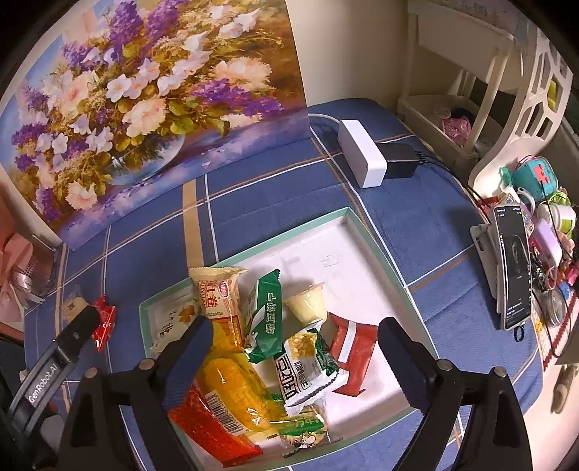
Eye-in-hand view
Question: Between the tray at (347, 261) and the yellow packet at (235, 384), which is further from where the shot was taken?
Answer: The tray.

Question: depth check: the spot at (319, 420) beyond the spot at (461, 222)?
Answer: No.

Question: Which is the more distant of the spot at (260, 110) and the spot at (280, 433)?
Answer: The spot at (260, 110).

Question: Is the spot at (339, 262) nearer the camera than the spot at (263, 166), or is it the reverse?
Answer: The spot at (339, 262).

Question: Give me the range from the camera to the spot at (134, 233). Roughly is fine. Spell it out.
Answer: Thirty-two centimetres.

